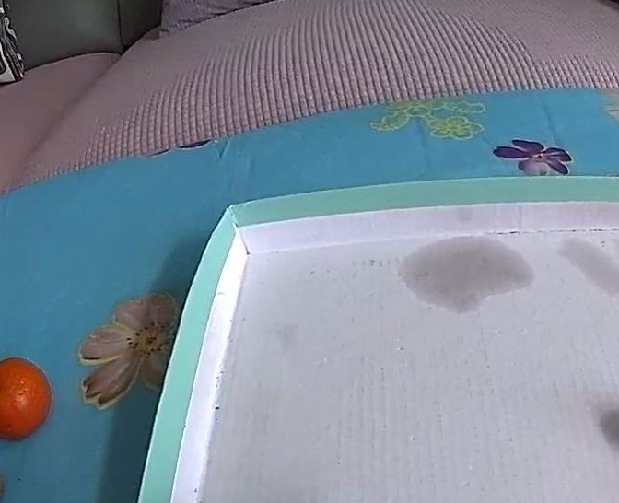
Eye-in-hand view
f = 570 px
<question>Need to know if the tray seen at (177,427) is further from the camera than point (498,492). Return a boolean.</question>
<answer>true</answer>
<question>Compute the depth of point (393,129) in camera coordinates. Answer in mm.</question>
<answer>Maybe 387 millimeters.</answer>
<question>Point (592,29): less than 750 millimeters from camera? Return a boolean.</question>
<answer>true</answer>
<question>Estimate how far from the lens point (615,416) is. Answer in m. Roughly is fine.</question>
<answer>It's roughly 0.18 meters from the lens.</answer>
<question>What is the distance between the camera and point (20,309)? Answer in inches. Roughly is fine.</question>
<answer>The depth is 13 inches.</answer>
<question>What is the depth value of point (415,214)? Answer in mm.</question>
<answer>Somewhere near 277 millimeters.</answer>
